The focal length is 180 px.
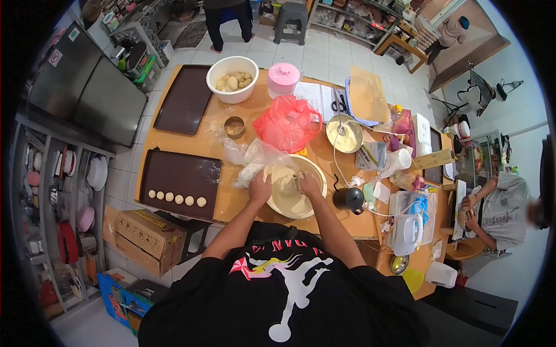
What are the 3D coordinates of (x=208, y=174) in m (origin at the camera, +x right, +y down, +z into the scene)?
(-0.290, -0.021, 0.663)

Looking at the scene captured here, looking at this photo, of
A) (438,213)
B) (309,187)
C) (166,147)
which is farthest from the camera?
(438,213)

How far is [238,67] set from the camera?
2.307 ft

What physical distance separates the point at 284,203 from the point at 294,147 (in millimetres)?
218

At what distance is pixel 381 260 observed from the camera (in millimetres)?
729

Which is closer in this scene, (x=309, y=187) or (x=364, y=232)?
(x=309, y=187)

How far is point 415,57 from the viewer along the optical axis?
164.1 cm

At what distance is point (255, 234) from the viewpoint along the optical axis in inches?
19.35

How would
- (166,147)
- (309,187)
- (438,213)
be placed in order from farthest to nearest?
(438,213), (166,147), (309,187)

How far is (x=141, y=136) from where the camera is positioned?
1.269 m

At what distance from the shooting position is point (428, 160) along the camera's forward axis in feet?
2.024

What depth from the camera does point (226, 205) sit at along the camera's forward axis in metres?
0.659

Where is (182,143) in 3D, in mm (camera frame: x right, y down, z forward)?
(-424, -158, 662)

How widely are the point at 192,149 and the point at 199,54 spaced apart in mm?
1597

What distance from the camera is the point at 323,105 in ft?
2.457

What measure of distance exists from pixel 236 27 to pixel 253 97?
1.657 m

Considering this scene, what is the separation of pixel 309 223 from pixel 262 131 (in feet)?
1.329

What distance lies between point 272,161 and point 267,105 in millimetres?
287

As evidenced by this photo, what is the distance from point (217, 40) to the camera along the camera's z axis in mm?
1359

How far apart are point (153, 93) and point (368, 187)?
2.002 m

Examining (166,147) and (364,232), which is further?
(364,232)

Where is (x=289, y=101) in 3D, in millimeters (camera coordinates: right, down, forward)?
(30, -305, 643)

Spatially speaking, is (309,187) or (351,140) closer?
(309,187)
